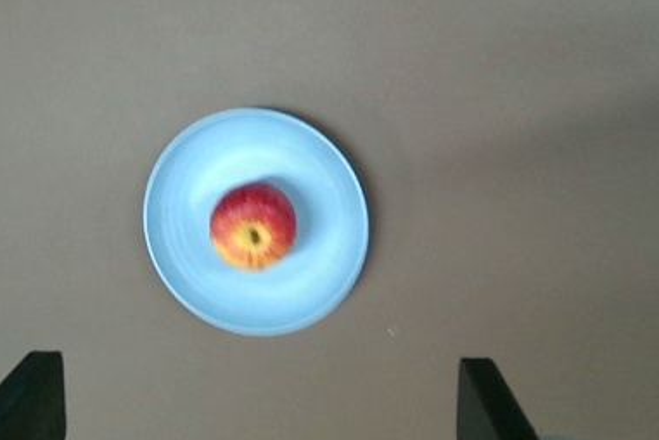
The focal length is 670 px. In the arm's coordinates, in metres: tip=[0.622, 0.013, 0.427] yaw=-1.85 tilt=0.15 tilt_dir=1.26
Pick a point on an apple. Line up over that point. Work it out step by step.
Apple: pixel (255, 213)
Where the gripper would land: (368, 171)
Gap right in the picture ≈ -0.088 m
Gap up in the picture ≈ -0.026 m
Picture right, in the arm's axes = (cos(yaw), sin(yaw)) = (cos(-1.85), sin(-1.85)) = (-0.276, -0.961)
Picture up, in the arm's axes = (-sin(yaw), cos(yaw)) = (0.961, -0.276)
Move = gap right × picture right + gap up × picture up = -0.088 × (-0.276, -0.961) + (-0.026) × (0.961, -0.276) = (-0.001, 0.092) m
Goal = tip + move = (0.622, 0.013) + (-0.001, 0.092) = (0.621, 0.105) m
Distance to move = √((-0.001)² + 0.092²) = 0.092 m
Lined up to begin with (within 0.02 m)? 0.092 ≥ 0.02, so no
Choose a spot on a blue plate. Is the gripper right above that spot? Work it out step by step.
Blue plate: pixel (236, 148)
Where the gripper would land: (368, 171)
Gap right in the picture ≈ -0.117 m
Gap up in the picture ≈ 0.022 m
Picture right, in the arm's axes = (cos(yaw), sin(yaw)) = (cos(-1.85), sin(-1.85)) = (-0.276, -0.961)
Picture up, in the arm's axes = (-sin(yaw), cos(yaw)) = (0.961, -0.276)
Move = gap right × picture right + gap up × picture up = -0.117 × (-0.276, -0.961) + 0.022 × (0.961, -0.276) = (0.053, 0.106) m
Goal = tip + move = (0.622, 0.013) + (0.053, 0.106) = (0.675, 0.119) m
Distance to move = √(0.053² + 0.106²) = 0.119 m
Lined up (within 0.02 m)? 0.119 ≥ 0.02, so no
